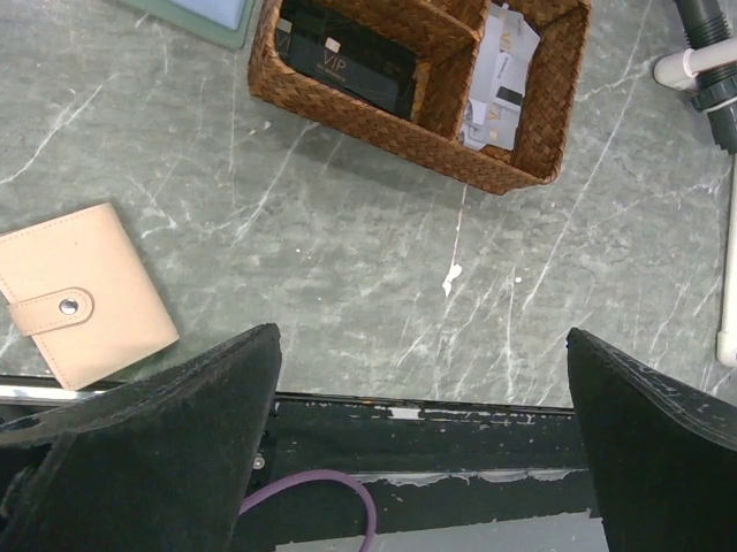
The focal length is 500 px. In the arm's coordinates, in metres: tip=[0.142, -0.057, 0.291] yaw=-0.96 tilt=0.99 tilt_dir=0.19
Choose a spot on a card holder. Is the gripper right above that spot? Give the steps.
Card holder: pixel (65, 269)
Where the gripper would land: (245, 294)
Offset right in the image ≈ -0.114 m
Offset up in the image ≈ 0.019 m
Image right, in the arm's axes = (cos(yaw), sin(yaw)) = (cos(-0.96), sin(-0.96)) = (0.574, -0.819)
Image up, in the arm's axes = (-sin(yaw), cos(yaw)) = (0.819, 0.574)
Move = offset right × image right + offset up × image up = -0.114 × (0.574, -0.819) + 0.019 × (0.819, 0.574) = (-0.050, 0.104) m
New position = tip + move = (0.142, -0.057) + (-0.050, 0.104) = (0.092, 0.047) m
Distance to move = √((-0.050)² + 0.104²) = 0.115 m
Lined up (within 0.02 m)? 0.115 ≥ 0.02, so no
